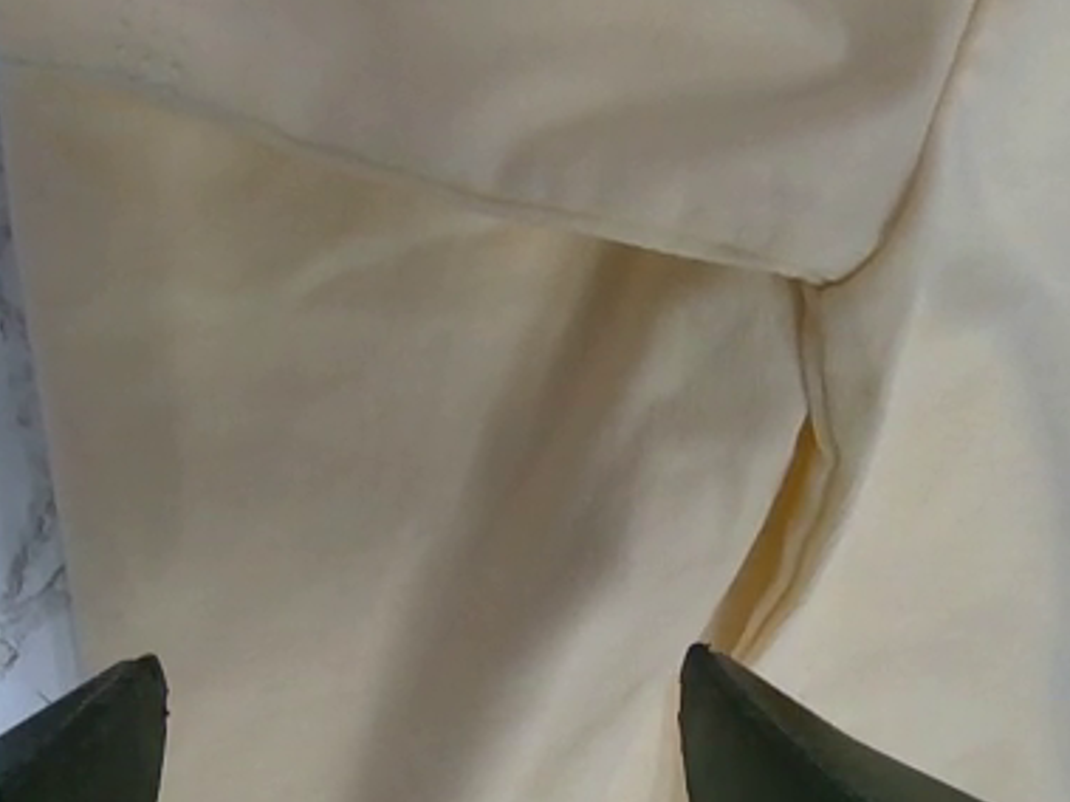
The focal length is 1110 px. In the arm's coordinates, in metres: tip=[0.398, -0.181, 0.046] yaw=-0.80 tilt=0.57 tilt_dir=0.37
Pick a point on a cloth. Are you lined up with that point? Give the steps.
Cloth: at (568, 275)
Where the gripper would land: (376, 604)
Gap right in the picture ~ 0.028 m
Gap up in the picture ~ 0.050 m
Picture right, in the arm's axes = (cos(yaw), sin(yaw)) = (cos(-0.80), sin(-0.80)) = (0.697, -0.717)
Picture up, in the arm's axes = (-sin(yaw), cos(yaw)) = (0.717, 0.697)
Move = gap right * picture right + gap up * picture up = 0.028 * (0.697, -0.717) + 0.050 * (0.717, 0.697) = (0.055, 0.015) m
Goal = tip + move = (0.398, -0.181) + (0.055, 0.015) = (0.453, -0.166) m
Length of the move = sqrt(0.055**2 + 0.015**2) = 0.057 m
Lined up (within 0.02 m)? 0.057 >= 0.02, so no
